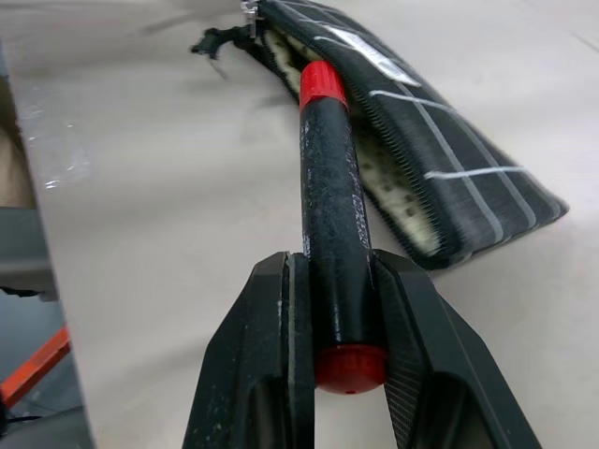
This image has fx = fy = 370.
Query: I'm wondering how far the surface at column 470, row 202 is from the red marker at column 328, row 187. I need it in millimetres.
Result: Approximately 76mm
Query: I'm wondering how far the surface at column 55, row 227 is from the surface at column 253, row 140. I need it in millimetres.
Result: Approximately 120mm
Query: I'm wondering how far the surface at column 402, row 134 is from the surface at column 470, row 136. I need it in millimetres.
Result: Approximately 50mm
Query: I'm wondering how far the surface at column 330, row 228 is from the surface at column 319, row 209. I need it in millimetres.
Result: Approximately 8mm
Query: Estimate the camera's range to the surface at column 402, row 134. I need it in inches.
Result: Approximately 5.8in
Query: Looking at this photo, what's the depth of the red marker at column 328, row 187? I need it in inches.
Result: Approximately 4.0in
